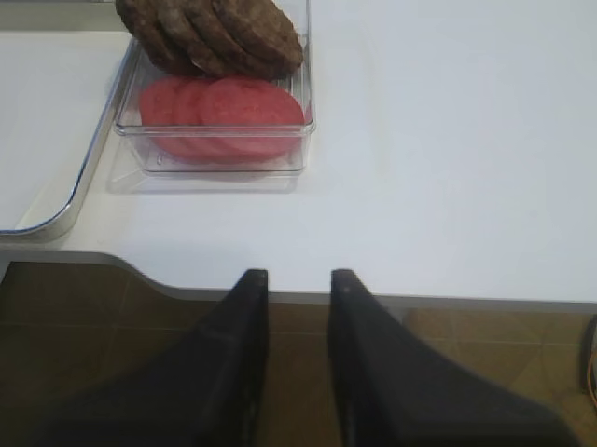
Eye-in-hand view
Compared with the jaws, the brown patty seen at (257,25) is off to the left.
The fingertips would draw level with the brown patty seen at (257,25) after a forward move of 0.28 metres.
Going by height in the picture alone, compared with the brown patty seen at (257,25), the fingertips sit lower.
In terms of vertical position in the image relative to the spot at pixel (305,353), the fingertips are further up.
